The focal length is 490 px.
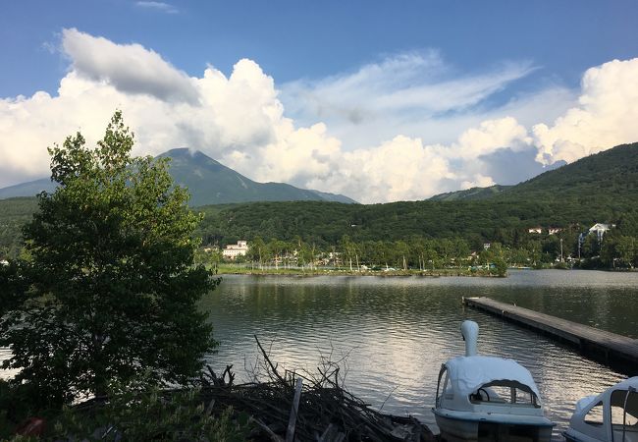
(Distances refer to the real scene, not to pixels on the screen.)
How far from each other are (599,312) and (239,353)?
150 ft

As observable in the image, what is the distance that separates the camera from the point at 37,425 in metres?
10.6

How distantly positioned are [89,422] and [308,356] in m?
28.5

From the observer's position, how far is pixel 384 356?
37062 mm

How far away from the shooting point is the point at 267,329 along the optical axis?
48969 millimetres

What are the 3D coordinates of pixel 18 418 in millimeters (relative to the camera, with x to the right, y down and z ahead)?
(-8791, 5779, 14180)

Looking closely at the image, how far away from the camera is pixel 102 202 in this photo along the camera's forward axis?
61.4 feet

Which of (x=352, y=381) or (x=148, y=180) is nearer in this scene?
(x=148, y=180)

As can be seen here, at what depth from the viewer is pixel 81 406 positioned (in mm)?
12188

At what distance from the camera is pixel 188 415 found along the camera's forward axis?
898cm

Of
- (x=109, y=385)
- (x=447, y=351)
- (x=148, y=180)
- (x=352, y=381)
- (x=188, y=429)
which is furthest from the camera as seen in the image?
(x=447, y=351)

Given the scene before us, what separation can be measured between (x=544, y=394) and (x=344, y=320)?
29.6 meters

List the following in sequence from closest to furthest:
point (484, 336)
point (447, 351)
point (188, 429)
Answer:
point (188, 429)
point (447, 351)
point (484, 336)

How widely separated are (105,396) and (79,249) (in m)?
7.29

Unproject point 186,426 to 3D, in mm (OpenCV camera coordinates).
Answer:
(-2473, 3824, 9023)

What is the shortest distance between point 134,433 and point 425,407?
19375mm

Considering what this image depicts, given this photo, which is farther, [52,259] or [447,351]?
[447,351]

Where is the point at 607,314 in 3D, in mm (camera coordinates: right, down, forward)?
(34174, 11119, 57562)

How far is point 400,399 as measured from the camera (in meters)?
26.2

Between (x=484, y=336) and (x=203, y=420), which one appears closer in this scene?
(x=203, y=420)

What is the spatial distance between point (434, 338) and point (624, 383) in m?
32.5

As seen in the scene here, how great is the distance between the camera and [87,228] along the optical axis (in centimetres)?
1752

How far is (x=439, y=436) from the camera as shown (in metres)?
15.6
